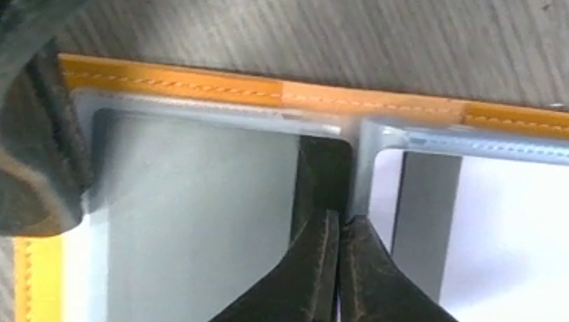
**Quick one: depth of the surface at (x=515, y=159)? Use metres. Roughly is fine. Leave out the unit.**
0.15

**What is the depth value of the surface at (x=568, y=206)? Use metres. Roughly is fine. Leave out the unit.**
0.15

**Depth to the surface at (x=62, y=283), please. Use metres. Roughly is fine. Leave out the unit.**
0.17

**In the actual world, the surface at (x=515, y=159) is how far from the surface at (x=275, y=2)? Use metres. Roughly is fine. Leave out the unit.**
0.06

**Could you estimate how far the surface at (x=512, y=234) is from the camera? Use metres. Roughly is fine. Leave out the unit.**
0.15

**How far apart, point to point, are the surface at (x=509, y=27) and the surface at (x=512, y=234)? Use metres. Roughly is fine. Leave out the unit.**
0.05

**From the camera, how far is the surface at (x=509, y=27)? Use metres. Roughly is fine. Leave out the unit.**
0.15

